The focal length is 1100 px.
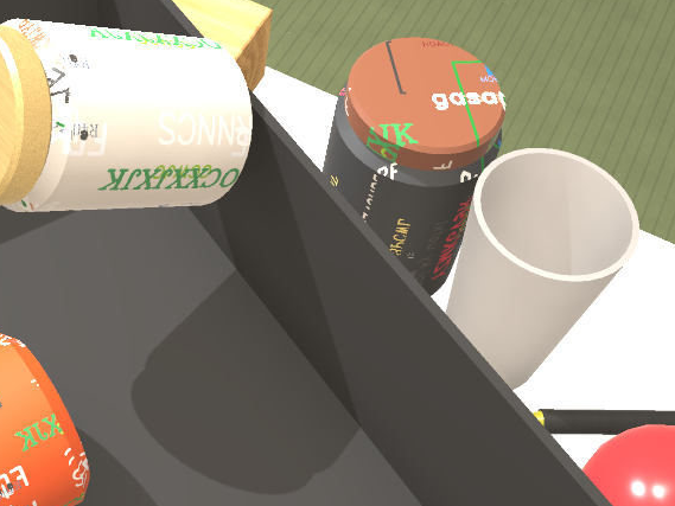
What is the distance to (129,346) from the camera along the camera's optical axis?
52.8cm

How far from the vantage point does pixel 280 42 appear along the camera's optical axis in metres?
1.596

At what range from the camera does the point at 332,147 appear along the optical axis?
509 mm

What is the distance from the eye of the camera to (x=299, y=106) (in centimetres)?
64.5

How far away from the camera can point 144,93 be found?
0.423 metres

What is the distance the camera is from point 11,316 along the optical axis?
0.528 meters

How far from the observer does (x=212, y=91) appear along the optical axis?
44.9 cm

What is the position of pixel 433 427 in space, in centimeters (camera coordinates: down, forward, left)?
(7.3, 46.0, -4.0)

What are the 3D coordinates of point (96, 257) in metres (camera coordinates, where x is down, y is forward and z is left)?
(0.002, 0.556, 0.123)

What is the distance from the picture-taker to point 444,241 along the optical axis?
0.526m

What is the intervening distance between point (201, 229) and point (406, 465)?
170mm

